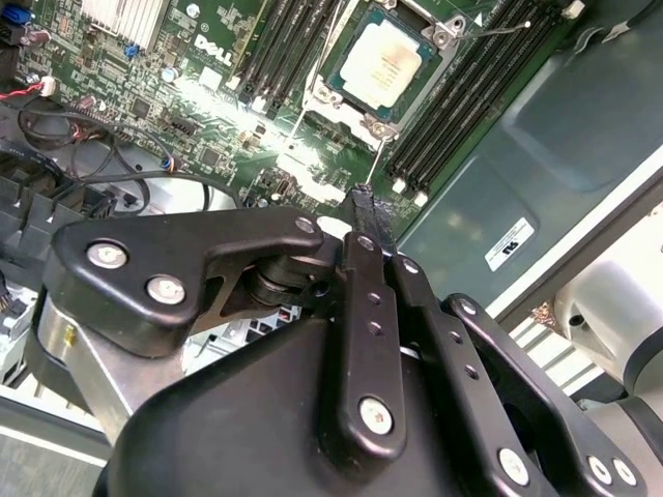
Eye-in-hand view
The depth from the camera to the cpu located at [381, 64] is 266 mm.
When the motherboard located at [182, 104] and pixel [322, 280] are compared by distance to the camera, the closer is pixel [322, 280].
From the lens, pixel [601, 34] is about 233 mm away.
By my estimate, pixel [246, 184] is 324 mm from the camera.
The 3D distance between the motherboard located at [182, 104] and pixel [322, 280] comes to 234 mm.
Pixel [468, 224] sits 262 mm from the camera.
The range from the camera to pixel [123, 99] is 293 mm.
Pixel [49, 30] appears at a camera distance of 270 mm.
